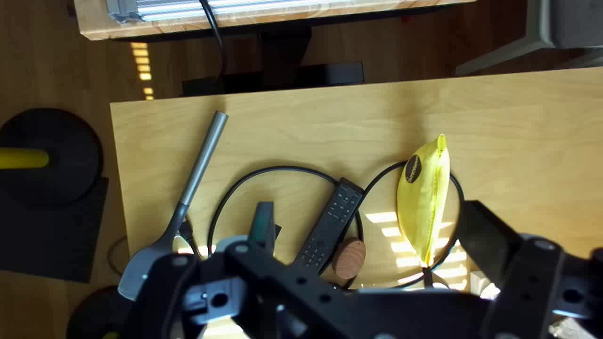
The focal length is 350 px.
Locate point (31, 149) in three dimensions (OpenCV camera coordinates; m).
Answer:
(-0.921, -0.076, 1.170)

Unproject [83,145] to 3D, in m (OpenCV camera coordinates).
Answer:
(-0.797, -0.095, 1.247)

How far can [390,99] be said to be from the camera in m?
0.600

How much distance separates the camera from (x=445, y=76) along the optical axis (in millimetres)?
1477

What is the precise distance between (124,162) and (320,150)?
318mm

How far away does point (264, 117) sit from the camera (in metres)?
0.575

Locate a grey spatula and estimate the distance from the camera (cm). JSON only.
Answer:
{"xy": [195, 179], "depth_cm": 54.9}

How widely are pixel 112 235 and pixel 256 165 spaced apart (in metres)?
1.009

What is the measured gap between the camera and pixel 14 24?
1.254 metres

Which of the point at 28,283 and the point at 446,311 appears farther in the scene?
the point at 28,283

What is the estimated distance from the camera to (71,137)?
1.242m

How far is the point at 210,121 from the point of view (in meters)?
0.565

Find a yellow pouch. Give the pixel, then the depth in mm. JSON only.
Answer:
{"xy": [421, 198], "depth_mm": 572}

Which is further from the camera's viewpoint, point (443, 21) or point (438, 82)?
point (443, 21)

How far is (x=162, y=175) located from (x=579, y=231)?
764mm

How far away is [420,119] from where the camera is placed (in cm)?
60.8

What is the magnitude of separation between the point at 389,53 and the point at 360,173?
1.015 m

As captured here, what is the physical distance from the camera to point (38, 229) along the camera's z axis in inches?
50.10

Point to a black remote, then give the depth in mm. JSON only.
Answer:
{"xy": [330, 225], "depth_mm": 575}

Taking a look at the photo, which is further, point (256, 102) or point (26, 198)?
point (26, 198)
